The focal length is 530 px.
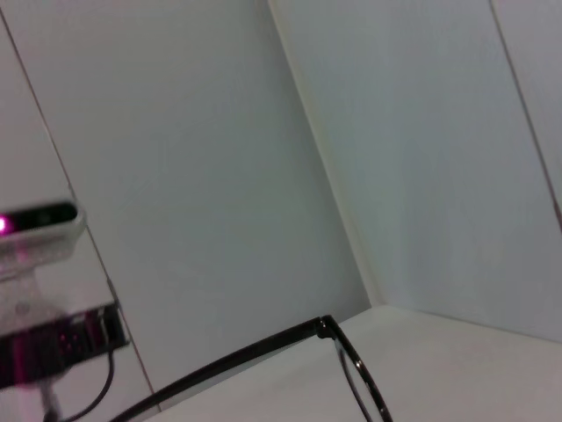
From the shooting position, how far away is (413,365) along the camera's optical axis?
0.647 m

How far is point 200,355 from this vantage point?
0.770 meters

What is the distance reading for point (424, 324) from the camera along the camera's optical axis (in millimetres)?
757

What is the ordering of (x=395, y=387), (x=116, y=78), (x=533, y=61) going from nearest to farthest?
(x=533, y=61) < (x=395, y=387) < (x=116, y=78)

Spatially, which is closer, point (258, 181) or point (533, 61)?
point (533, 61)

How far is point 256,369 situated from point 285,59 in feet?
1.533

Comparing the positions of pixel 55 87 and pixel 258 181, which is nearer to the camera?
pixel 55 87

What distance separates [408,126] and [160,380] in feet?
1.573

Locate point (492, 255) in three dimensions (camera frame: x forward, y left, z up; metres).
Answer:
(0.603, -0.231, -0.047)

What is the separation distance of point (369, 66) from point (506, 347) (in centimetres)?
36.7

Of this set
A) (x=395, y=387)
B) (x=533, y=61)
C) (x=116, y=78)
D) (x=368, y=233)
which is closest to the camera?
(x=533, y=61)

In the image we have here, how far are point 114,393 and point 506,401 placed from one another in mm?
494

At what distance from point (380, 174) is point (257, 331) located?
298mm

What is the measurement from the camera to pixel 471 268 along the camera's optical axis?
2.112 feet

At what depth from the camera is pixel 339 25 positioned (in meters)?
0.670

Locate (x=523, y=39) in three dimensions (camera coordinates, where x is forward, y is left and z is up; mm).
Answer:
(457, -201, 148)

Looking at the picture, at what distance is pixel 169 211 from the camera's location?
0.740m

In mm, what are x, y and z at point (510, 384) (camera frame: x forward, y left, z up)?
(533, -222, -170)

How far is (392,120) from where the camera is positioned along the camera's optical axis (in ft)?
2.155

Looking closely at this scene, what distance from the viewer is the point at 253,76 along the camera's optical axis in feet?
2.561

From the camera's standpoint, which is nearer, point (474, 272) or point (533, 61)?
point (533, 61)

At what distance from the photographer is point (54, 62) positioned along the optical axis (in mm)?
677

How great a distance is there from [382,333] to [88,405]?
0.415 metres
